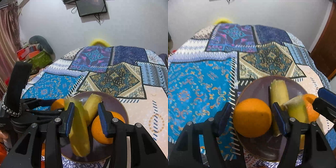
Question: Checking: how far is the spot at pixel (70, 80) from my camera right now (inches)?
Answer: 13.7

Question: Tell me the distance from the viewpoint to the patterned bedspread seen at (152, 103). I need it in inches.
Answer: 6.3

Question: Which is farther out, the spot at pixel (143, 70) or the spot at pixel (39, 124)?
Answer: spot at pixel (143, 70)

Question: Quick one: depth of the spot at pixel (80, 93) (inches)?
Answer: 9.6

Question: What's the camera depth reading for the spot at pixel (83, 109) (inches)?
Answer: 6.1

